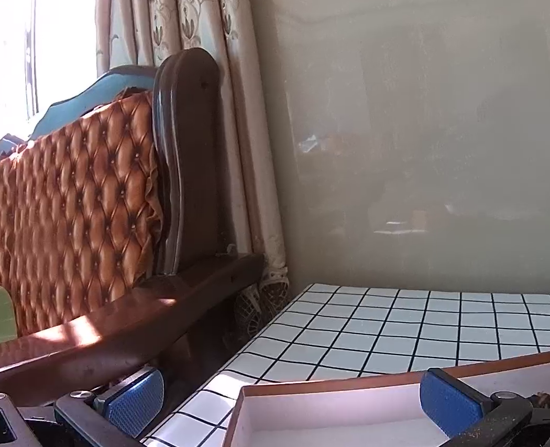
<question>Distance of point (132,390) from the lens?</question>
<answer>108 mm.</answer>
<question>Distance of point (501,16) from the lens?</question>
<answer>455 mm.</answer>
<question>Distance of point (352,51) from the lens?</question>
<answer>572 mm.</answer>
